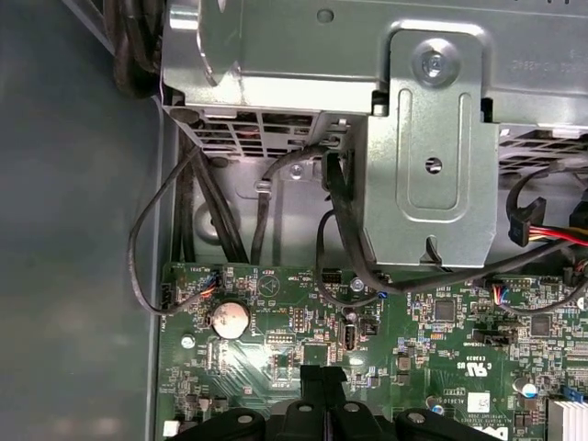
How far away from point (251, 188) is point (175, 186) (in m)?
0.045

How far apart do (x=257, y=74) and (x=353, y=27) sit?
38 millimetres

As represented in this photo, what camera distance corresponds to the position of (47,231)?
10.6 centimetres

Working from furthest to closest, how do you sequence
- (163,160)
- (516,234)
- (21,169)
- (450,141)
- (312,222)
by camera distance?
(312,222), (163,160), (516,234), (450,141), (21,169)

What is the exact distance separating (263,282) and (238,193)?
0.058 m

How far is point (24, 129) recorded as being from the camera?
9.5 cm

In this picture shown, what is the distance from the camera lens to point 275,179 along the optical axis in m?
0.222

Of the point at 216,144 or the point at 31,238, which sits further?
the point at 216,144

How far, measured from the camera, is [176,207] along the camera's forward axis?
8.62 inches

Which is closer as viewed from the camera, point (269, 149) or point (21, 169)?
point (21, 169)

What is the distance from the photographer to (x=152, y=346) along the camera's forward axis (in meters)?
0.198

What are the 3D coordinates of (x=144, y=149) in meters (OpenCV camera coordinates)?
(-0.073, -0.037, 0.178)

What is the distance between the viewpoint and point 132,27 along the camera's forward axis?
0.113 metres

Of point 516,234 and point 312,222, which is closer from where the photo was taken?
point 516,234

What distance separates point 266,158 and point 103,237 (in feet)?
0.344

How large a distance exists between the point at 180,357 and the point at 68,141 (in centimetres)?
13.6

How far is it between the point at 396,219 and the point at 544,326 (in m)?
0.153

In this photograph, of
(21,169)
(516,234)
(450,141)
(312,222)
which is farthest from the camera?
(312,222)

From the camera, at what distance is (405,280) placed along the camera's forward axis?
19.8cm

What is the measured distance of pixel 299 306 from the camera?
0.680 ft

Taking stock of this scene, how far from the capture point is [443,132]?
0.128 m

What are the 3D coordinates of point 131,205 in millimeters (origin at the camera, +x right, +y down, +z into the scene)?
(-74, -9, 166)

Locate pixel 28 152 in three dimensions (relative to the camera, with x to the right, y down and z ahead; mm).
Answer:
(-71, -20, 96)
